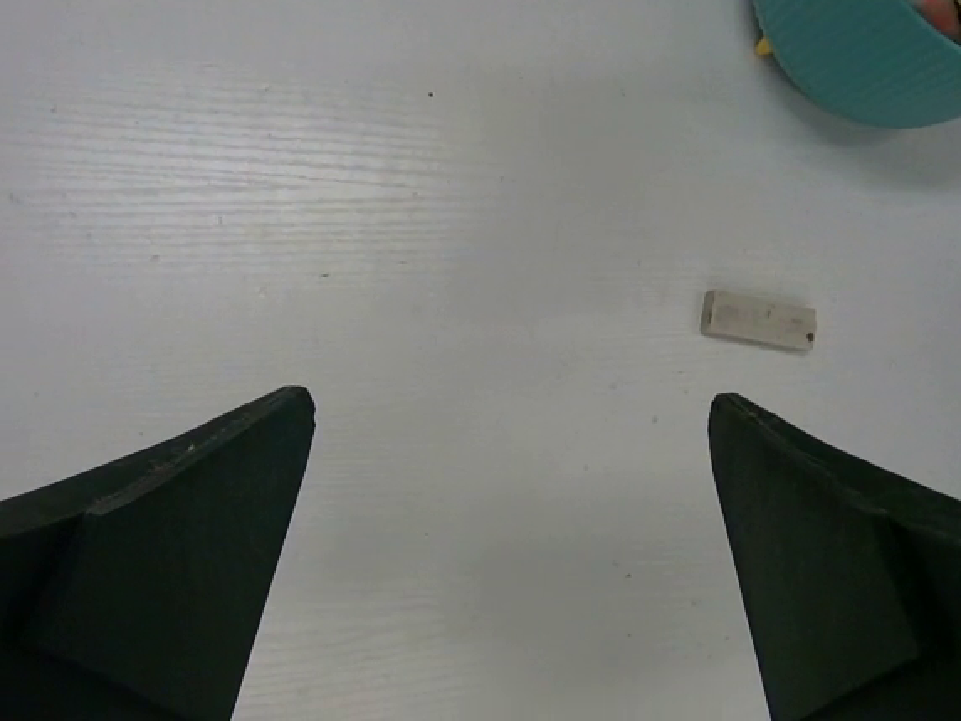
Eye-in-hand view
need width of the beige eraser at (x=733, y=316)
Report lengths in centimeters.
It's about 2.0 cm across.
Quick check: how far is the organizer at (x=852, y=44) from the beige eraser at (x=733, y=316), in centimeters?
roughly 12.3 cm
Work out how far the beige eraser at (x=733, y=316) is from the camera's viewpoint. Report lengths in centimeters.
30.7 cm from the camera.
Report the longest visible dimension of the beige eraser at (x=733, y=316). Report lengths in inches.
I make the beige eraser at (x=733, y=316) about 2.2 in.
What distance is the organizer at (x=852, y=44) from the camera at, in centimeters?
Roughly 26.3 cm from the viewpoint.
